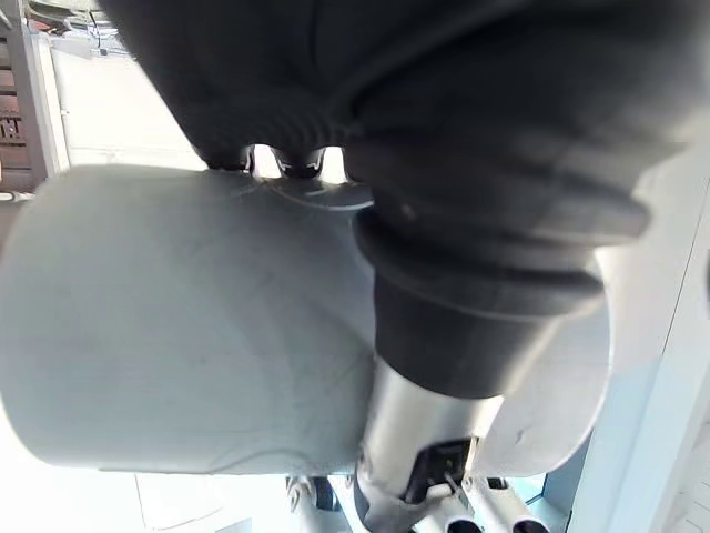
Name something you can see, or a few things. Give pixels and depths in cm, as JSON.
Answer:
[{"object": "cup", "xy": [190, 322], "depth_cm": 7.6}]

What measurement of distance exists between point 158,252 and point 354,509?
0.09 metres

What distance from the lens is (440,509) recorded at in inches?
3.36

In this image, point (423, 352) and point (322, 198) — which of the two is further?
point (322, 198)

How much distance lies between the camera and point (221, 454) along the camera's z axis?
8.6cm

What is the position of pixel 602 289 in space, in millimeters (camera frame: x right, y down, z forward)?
(43, 2, 61)

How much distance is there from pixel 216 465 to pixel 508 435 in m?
0.08

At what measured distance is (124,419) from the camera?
0.08m

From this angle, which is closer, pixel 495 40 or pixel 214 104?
pixel 495 40

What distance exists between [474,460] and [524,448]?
0.02 m

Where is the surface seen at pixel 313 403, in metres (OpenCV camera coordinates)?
(-0.013, 0.031, 0.083)

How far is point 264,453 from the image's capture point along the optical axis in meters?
0.09

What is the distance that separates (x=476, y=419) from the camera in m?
0.07

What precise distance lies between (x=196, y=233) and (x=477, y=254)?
0.06 m

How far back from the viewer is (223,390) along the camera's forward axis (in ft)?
0.26

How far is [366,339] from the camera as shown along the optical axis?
0.08 metres

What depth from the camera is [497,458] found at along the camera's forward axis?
98mm

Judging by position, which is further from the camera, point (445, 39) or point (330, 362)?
point (330, 362)
